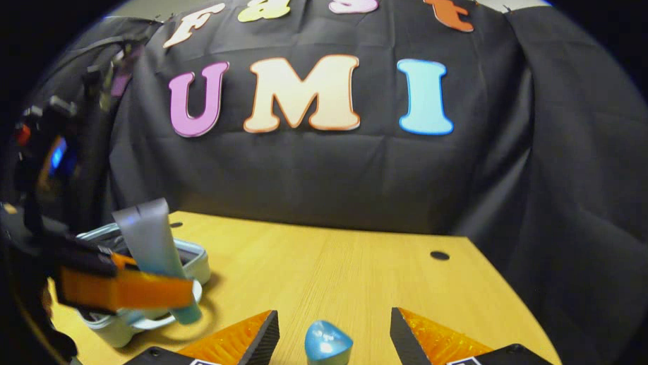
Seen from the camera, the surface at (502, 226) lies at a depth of 0.66 metres.
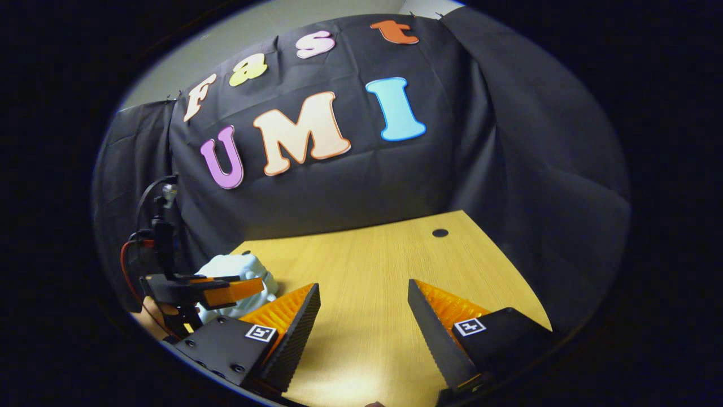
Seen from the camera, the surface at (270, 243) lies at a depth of 0.79 metres.
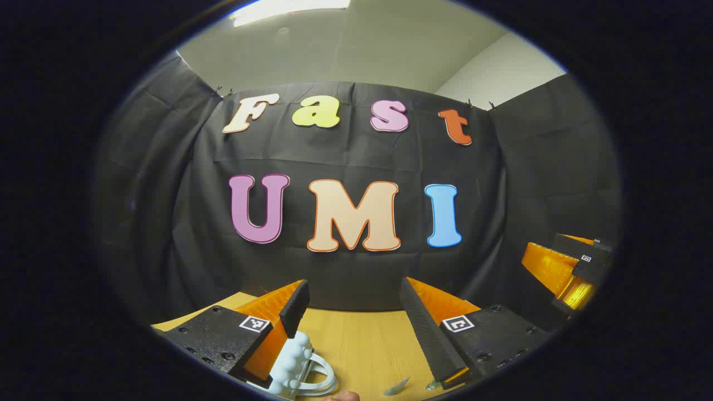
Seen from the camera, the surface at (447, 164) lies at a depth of 0.69 metres.
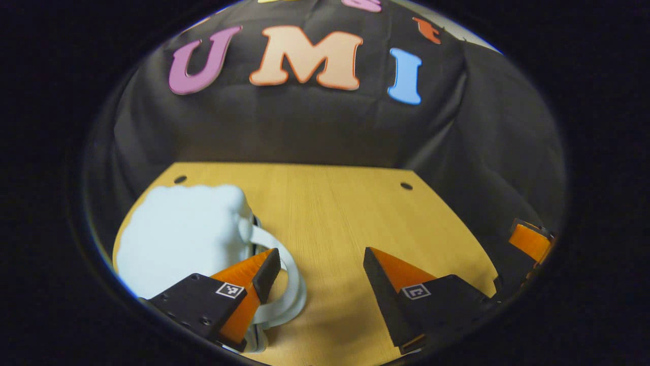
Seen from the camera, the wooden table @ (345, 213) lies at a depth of 0.40 metres.
